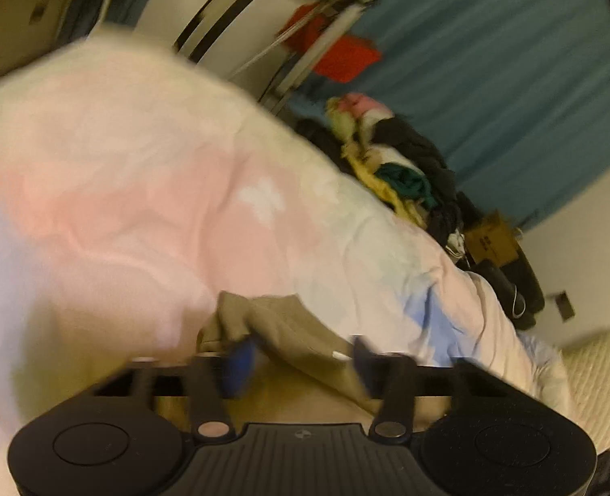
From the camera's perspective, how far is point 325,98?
4.430 ft

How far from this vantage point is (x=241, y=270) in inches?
10.28

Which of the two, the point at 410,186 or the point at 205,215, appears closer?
the point at 205,215

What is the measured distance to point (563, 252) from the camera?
1409mm

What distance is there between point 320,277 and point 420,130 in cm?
139.1

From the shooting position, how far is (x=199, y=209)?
274mm

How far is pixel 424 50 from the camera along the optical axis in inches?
45.25

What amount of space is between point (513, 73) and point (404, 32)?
1.958ft

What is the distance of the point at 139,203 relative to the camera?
232 mm

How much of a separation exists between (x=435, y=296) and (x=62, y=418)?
1.725 ft

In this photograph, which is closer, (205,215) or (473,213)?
(205,215)

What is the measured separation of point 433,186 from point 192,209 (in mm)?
1124

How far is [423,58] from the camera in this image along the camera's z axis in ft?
3.870

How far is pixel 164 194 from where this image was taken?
0.254m

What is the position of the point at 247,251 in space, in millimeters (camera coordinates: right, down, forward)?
(-53, 3, 280)

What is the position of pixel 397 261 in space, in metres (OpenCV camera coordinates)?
(0.147, 0.021, 0.474)

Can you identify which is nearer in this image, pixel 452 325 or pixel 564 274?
pixel 452 325

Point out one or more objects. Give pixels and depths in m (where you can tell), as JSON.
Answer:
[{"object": "tan garment", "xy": [284, 323]}, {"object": "blue curtain", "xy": [482, 88], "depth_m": 1.203}, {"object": "cardboard box", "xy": [490, 238], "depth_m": 1.508}]
